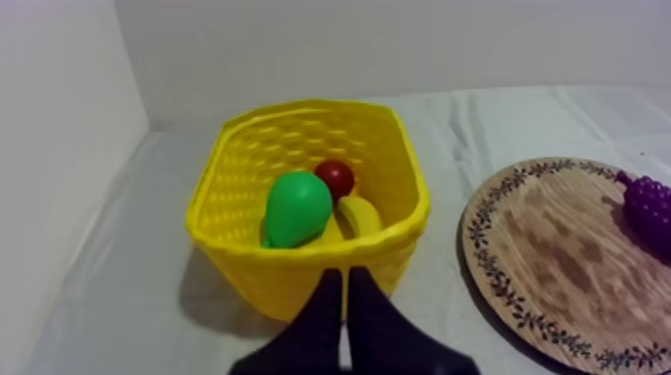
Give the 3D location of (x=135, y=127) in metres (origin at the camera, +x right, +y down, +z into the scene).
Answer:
(-0.375, -0.120, 0.649)

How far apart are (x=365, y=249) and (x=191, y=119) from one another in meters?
0.577

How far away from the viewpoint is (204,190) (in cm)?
32.3

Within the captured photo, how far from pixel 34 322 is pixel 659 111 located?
42.13 inches

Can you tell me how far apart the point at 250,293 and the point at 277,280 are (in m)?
0.045

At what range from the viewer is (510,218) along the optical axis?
389 mm

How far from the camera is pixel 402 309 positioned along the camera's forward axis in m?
0.333

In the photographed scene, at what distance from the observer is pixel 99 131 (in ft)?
1.732

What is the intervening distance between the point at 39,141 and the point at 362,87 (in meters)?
0.538

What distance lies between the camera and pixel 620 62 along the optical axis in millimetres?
635

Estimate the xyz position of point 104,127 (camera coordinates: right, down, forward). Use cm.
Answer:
(-37.8, -10.5, 54.5)

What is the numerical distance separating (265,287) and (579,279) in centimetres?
29.2

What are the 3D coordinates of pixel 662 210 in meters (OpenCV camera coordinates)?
(0.371, 0.023, 0.320)

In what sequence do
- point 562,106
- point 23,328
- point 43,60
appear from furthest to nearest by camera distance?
point 562,106 → point 43,60 → point 23,328

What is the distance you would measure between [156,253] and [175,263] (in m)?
0.038

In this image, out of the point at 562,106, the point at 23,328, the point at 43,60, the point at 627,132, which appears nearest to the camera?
the point at 23,328

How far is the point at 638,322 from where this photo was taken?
0.260 meters

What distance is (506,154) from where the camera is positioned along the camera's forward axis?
49.8 cm

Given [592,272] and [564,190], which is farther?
[564,190]

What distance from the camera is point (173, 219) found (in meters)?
0.476

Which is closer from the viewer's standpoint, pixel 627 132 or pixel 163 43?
pixel 627 132

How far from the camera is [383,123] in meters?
0.400

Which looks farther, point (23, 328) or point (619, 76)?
point (619, 76)
